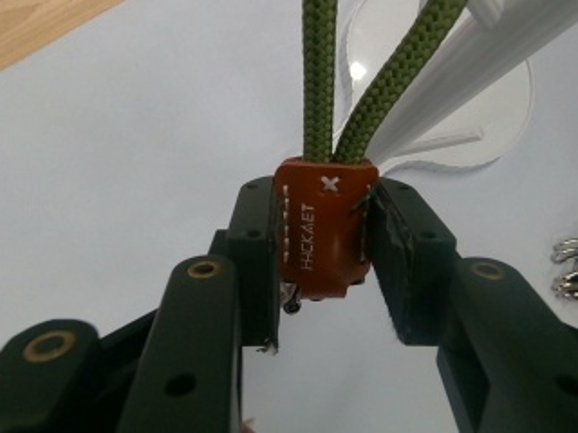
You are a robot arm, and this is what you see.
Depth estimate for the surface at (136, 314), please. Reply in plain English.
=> 24.5 cm from the camera.
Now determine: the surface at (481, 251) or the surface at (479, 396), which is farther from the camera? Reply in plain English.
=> Probably the surface at (481, 251).
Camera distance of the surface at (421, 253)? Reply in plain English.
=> It's 7.7 cm away.
